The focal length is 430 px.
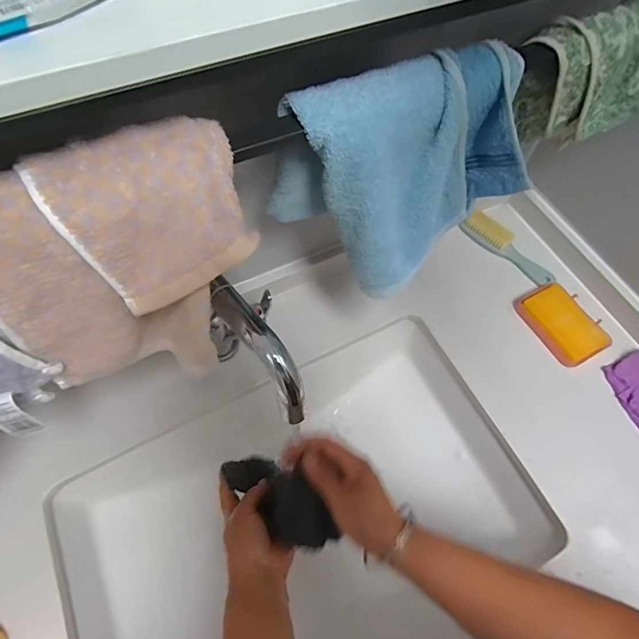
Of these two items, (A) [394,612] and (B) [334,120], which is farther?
(A) [394,612]

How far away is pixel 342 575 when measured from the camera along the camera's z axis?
537mm

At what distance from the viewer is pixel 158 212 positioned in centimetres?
25.7

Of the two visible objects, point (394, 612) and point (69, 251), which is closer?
point (69, 251)

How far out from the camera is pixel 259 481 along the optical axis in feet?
1.578

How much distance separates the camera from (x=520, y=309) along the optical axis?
0.600 meters

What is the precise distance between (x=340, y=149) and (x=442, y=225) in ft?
0.527

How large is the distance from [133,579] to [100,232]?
49.5 cm

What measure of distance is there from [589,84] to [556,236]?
0.311 meters

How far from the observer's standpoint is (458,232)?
26.33 inches

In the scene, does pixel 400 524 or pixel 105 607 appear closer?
pixel 400 524

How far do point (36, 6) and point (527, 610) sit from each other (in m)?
0.485

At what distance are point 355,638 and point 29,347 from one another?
47.0cm

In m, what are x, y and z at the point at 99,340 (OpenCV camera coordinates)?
(-0.162, 0.016, 0.315)

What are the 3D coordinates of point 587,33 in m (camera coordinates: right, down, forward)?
(0.217, -0.231, 0.344)

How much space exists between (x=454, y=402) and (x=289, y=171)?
15.89 inches

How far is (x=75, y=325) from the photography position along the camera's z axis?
0.295 metres

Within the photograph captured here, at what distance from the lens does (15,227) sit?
23.6 centimetres

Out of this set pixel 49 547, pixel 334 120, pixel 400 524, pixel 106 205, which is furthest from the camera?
pixel 49 547

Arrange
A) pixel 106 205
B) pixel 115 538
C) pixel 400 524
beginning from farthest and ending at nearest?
1. pixel 115 538
2. pixel 400 524
3. pixel 106 205

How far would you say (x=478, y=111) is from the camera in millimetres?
340

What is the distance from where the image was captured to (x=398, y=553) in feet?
1.190

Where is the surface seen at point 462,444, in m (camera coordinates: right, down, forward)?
(0.204, 0.178, 0.603)
